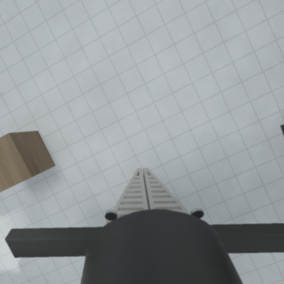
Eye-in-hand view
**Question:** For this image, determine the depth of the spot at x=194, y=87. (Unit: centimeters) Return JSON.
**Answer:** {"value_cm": 13.1}

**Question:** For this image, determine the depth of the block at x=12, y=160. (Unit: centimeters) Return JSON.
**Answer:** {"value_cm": 10.5}

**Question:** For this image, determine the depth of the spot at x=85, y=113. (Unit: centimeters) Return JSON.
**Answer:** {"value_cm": 13.3}

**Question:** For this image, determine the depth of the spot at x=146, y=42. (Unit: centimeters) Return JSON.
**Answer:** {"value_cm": 12.7}

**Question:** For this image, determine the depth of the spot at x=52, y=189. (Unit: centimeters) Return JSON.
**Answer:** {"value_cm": 13.9}

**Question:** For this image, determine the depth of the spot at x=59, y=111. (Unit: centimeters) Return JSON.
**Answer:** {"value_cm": 13.3}

